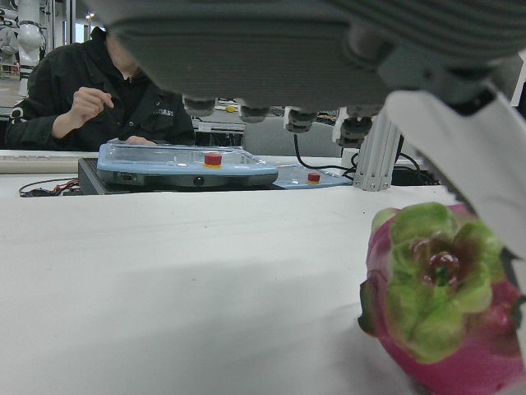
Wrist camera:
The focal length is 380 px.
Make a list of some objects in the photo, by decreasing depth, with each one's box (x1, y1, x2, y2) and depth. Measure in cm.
- white keyboard: [0, 150, 98, 174], 81.6 cm
- aluminum profile post: [353, 109, 400, 191], 65.6 cm
- pink dragon fruit: [358, 203, 526, 395], 16.8 cm

